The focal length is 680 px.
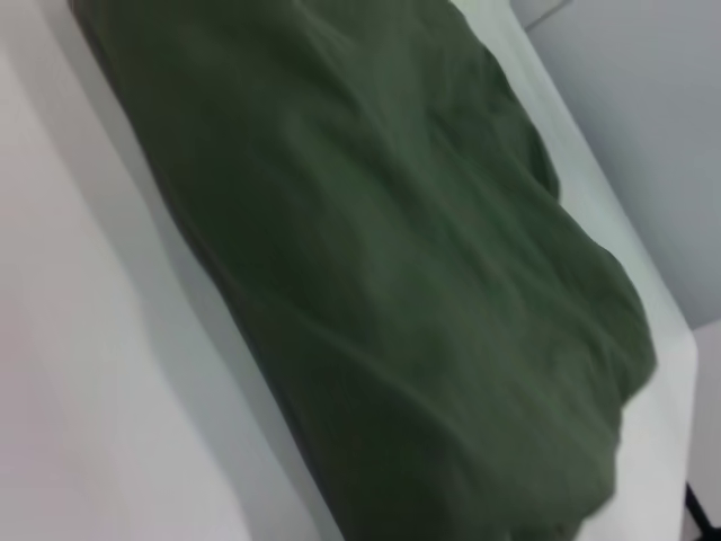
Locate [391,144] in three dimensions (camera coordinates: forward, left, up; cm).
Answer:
(24.6, -1.4, 4.7)

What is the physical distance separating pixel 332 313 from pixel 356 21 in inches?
5.11

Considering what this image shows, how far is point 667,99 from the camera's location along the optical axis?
0.759 m

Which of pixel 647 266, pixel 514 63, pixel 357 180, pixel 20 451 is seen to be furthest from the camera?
pixel 647 266

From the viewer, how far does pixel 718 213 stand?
766 millimetres

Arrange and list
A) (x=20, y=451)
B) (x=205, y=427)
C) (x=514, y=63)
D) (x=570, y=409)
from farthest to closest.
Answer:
(x=514, y=63) → (x=570, y=409) → (x=205, y=427) → (x=20, y=451)

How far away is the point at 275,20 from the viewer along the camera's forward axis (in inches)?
8.64

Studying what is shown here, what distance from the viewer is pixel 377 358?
204 mm

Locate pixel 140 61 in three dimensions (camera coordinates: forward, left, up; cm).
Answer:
(21.2, 6.5, 6.6)

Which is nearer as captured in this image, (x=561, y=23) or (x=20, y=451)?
(x=20, y=451)

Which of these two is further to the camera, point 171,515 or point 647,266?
point 647,266

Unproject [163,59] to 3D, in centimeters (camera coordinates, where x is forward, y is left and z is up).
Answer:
(21.1, 5.8, 6.6)

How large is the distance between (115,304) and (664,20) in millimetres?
739

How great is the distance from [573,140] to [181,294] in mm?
598

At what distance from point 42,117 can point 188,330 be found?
0.232 feet

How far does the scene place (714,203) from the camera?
76.5 centimetres

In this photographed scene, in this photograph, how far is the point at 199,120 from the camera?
0.683ft

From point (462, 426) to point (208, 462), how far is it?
77 millimetres

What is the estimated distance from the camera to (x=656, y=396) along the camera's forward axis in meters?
0.543

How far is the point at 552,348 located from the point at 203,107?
0.186 metres

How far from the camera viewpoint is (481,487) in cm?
20.7

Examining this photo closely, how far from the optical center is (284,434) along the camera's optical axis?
208mm
